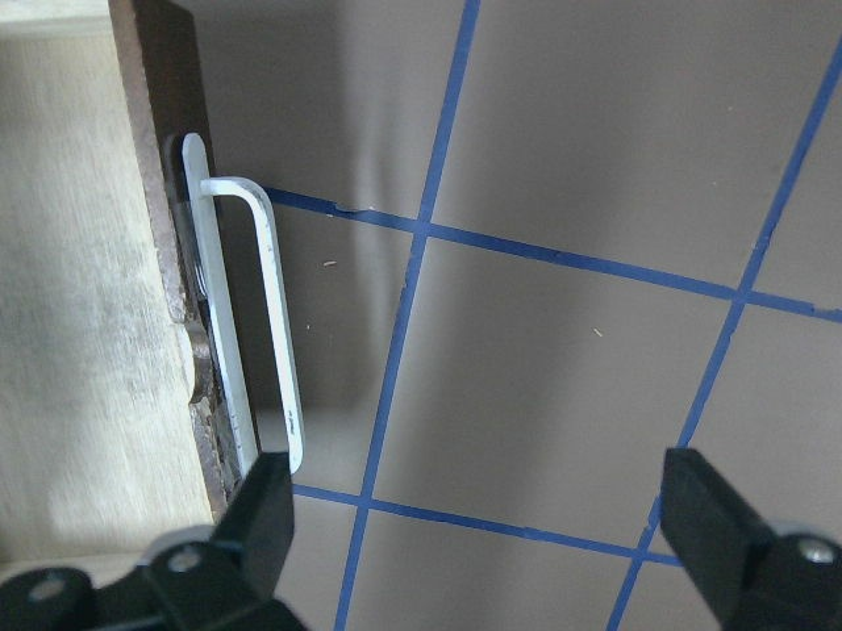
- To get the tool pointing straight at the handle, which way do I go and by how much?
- 4.7 in to the left; 2.7 in up
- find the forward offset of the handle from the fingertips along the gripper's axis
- 5.5 in
